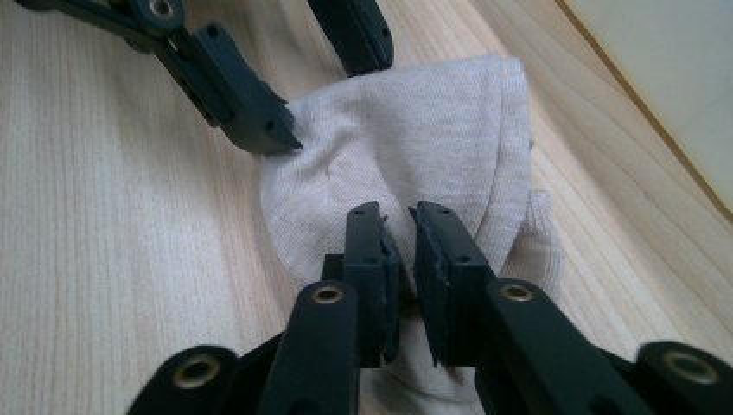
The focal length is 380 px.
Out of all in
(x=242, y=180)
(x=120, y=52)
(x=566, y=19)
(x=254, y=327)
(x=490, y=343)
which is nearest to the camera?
(x=490, y=343)

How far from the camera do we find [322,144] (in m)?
0.103

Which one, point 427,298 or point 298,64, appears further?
point 298,64

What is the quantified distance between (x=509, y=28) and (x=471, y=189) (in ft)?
0.398

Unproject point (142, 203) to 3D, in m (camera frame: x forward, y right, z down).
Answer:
(0.124, -0.074, -0.001)

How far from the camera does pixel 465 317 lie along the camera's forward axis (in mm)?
69

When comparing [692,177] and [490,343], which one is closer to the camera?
[490,343]

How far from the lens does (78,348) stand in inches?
4.10

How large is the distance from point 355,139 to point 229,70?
0.038 m

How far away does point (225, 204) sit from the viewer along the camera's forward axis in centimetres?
12.6

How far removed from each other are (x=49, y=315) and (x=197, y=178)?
57 millimetres

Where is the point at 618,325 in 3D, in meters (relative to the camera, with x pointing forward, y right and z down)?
(0.118, 0.080, 0.038)

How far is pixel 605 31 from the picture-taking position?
0.161 meters

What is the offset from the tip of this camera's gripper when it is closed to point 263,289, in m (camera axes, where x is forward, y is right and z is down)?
(0.002, -0.040, 0.019)

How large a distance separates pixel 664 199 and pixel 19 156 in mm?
231

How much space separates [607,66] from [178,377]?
0.197m

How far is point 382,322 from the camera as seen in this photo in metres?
0.069

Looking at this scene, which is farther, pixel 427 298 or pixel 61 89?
pixel 61 89

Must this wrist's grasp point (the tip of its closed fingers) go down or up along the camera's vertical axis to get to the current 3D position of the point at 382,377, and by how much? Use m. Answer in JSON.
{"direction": "down", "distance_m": 0.036}

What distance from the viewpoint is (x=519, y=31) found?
0.174m

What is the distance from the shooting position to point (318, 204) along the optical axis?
100 mm

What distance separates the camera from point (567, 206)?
0.135 metres

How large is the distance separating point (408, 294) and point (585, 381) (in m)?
0.050

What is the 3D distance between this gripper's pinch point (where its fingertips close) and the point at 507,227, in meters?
0.034

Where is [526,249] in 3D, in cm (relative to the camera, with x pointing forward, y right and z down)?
(9.9, 4.2, 1.1)

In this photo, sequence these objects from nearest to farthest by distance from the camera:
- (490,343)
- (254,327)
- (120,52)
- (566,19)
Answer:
1. (490,343)
2. (254,327)
3. (120,52)
4. (566,19)

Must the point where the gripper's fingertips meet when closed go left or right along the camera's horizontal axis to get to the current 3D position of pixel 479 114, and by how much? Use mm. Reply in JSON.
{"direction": "right", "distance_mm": 20}
